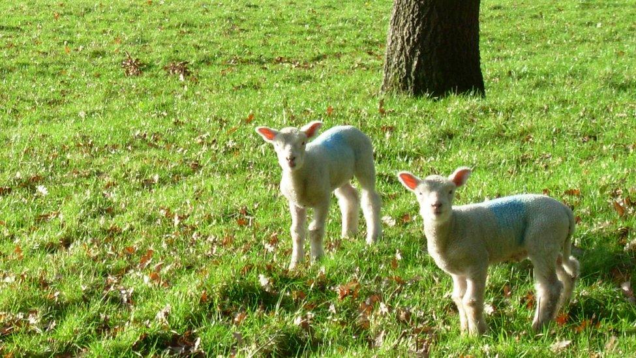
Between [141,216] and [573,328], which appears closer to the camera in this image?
[573,328]

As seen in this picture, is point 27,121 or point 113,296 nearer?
point 113,296

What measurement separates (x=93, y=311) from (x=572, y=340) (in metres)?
3.25

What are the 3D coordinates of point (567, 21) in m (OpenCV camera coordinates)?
(6.79, -4.27, 19.73)

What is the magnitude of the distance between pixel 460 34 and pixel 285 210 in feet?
16.8

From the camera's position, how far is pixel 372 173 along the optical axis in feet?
21.1

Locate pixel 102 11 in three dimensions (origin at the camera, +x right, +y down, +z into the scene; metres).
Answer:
(-5.97, -4.65, 20.14)

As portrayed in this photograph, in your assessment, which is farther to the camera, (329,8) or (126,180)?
(329,8)

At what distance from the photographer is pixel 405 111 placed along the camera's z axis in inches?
401

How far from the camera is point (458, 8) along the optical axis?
10765 mm

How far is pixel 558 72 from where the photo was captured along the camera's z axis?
1290 centimetres

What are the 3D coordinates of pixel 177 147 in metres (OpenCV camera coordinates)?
(-1.84, -0.41, 9.47)

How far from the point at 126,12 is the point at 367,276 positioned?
16.5 m

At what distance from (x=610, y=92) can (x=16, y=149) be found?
861cm

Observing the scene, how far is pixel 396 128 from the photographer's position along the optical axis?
948 centimetres

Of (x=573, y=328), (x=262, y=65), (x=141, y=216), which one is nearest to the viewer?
(x=573, y=328)

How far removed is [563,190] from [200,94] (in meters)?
7.30

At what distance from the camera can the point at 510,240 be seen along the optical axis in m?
4.68

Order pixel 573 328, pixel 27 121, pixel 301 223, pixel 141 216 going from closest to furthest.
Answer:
pixel 573 328 → pixel 301 223 → pixel 141 216 → pixel 27 121

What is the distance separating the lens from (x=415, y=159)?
8.52 meters

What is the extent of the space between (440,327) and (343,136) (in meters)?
2.09

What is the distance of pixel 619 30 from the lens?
18.5m

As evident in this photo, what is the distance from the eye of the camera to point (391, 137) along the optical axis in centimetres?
916
